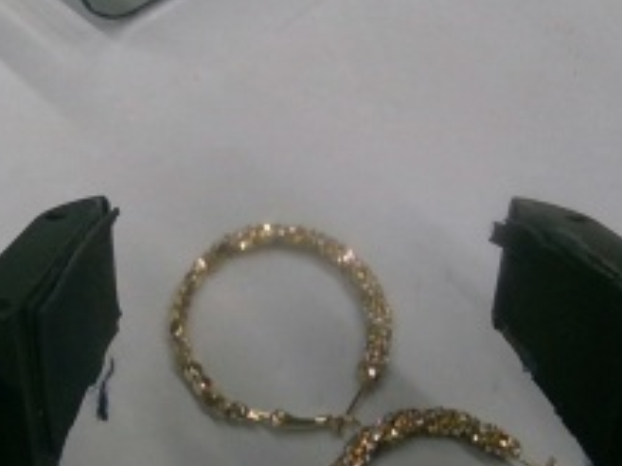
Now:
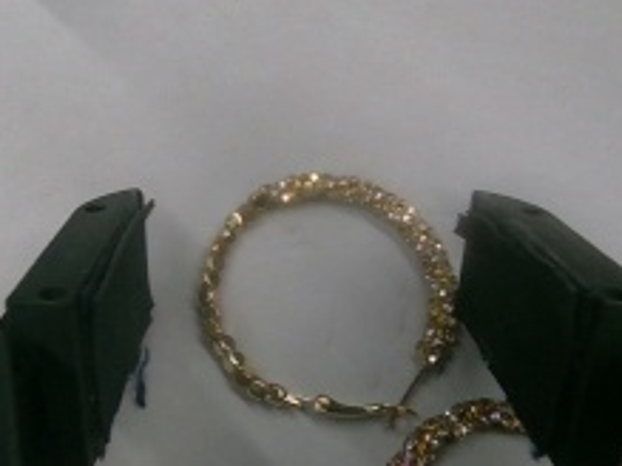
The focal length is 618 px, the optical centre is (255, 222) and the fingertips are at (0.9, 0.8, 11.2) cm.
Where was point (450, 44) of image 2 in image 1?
[380, 115]
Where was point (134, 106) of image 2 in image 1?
[111, 171]
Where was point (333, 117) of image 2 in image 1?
[283, 177]
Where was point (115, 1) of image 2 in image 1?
[92, 82]
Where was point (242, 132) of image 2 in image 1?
[205, 191]
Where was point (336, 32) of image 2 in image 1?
[283, 107]
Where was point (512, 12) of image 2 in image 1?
[431, 89]
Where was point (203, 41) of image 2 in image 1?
[169, 115]
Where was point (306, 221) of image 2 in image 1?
[261, 265]
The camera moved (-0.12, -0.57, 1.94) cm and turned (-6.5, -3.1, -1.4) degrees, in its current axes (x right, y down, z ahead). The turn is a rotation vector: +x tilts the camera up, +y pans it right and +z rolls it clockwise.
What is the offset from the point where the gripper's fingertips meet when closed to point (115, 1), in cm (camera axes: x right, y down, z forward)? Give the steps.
Same point in image 1: (92, 82)
Lens distortion: small
Without the rotation = (92, 82) rotated by (6.5, 3.1, 1.4) degrees = (127, 5)
Shift in x = 127 − 115 = 12 px
Pixels from centre = 127 − 255 = -128 px
Depth = (focal length × move right − pixels from centre × move ahead) / shift = (618 × (-0.12) − (-128) × 1.94) / 12 = (-74.16 − (-248.32)) / 12 = 174.16 / 12 = 14.5 cm
Right of the camera = (x − centre x) × depth / focal length = (115 − 255) × 14.5 / 618 = -3.3 cm
Down from the camera = (y − centre y) × depth / focal length = (1 − 222) × 14.5 / 618 = -5.2 cm
Offset = (right, down, depth) − fingertips = (-3.3, -5.2, 14.5) − (0.9, 0.8, 11.2) = (-4.2, -6.0, 3.3) cm
Would closing now pinch that exact spot? no
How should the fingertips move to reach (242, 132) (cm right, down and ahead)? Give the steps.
Same point in image 1: (205, 191)
Lens distortion: small, but the shift is too small to rely on once the turn is undone
Estimated depth ≈ 12.4 cm
Right of the camera = (x − centre x) × depth / focal length = (242 − 255) × 12.4 / 618 = -0.3 cm
Down from the camera = (y − centre y) × depth / focal length = (132 − 222) × 12.4 / 618 = -1.8 cm
Offset = (right, down, depth) − fingertips = (-0.3, -1.8, 12.4) − (0.9, 0.8, 11.2) = (-1.2, -2.6, 1.2) cm
Would closing now pinch that exact spot? no
